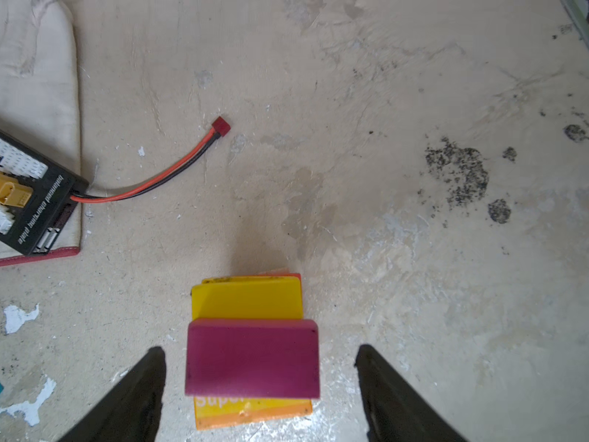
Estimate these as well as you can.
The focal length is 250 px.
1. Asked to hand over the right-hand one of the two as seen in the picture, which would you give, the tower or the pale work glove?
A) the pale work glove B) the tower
B)
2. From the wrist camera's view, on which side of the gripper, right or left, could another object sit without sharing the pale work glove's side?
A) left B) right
B)
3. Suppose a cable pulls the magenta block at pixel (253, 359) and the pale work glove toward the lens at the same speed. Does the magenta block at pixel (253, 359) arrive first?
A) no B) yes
B)
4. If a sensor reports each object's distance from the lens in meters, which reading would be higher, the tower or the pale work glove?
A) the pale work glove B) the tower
A)
